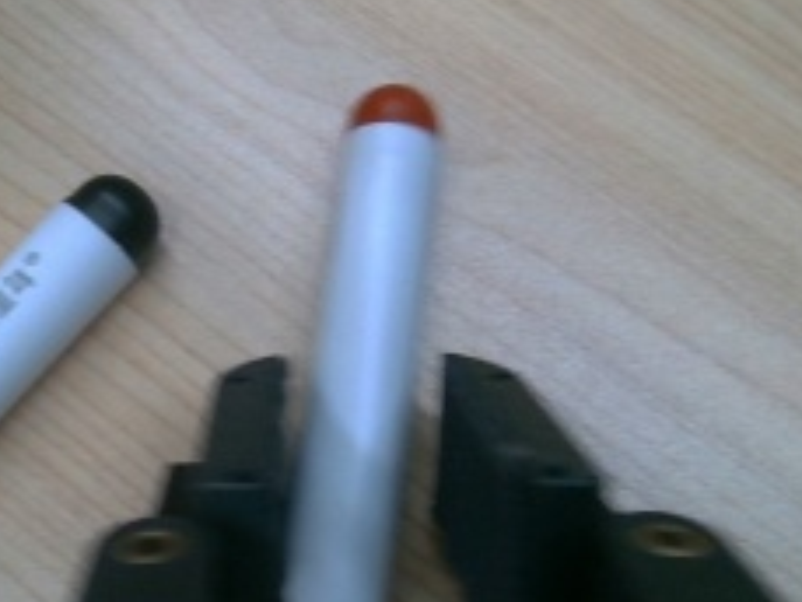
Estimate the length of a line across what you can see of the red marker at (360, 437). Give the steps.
True span: about 1.2 cm
Opposite edges: (305, 432), (406, 442)
Span in the image = sqrt((406 - 305)^2 + (442 - 432)^2) = 101 px
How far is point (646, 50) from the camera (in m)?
0.130
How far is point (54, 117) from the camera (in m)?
0.130
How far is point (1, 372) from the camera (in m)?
0.106
